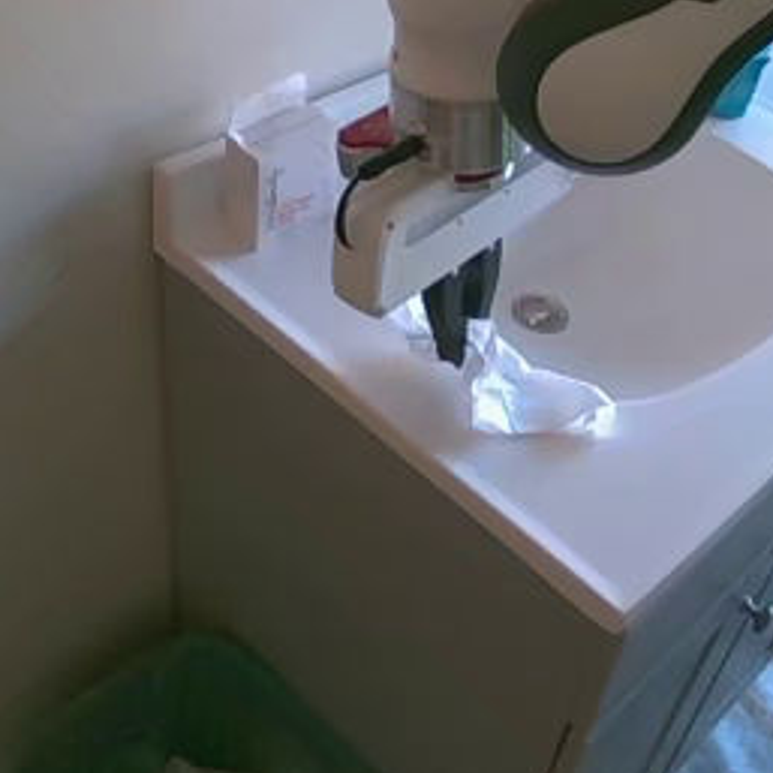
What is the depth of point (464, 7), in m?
0.62
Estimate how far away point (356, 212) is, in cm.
67.1
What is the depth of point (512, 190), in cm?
75.8
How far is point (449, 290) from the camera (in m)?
0.77
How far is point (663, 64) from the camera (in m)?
0.54
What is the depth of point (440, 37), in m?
0.64
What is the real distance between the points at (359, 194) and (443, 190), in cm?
5.8
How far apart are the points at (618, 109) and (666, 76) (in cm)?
2.6
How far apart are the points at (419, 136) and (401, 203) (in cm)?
4.0
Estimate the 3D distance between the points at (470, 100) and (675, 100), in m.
0.15
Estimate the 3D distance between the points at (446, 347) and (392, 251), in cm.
13.9
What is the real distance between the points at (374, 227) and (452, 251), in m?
0.08
